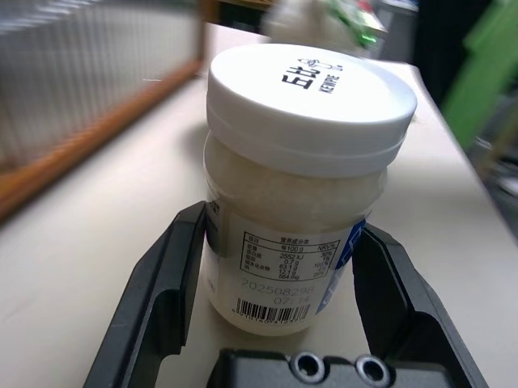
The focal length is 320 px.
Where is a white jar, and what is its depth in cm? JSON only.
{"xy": [308, 121], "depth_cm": 6.5}
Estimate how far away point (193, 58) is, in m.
0.354
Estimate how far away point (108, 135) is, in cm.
23.8
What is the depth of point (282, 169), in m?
0.072
